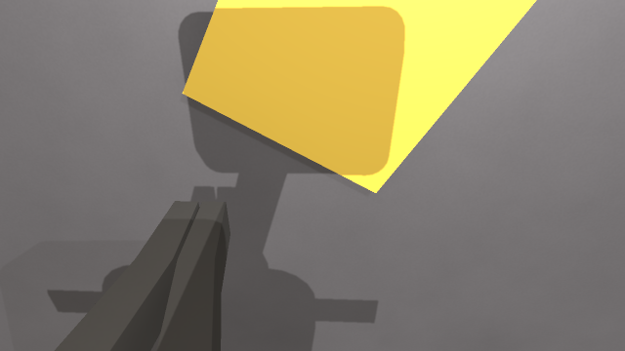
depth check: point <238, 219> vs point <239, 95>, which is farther point <238, 219>
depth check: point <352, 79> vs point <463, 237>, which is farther point <463, 237>
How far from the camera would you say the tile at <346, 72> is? 4.0 inches
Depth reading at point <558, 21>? 3.8 inches
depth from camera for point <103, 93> 4.4 inches
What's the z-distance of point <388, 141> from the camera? 4.5 inches
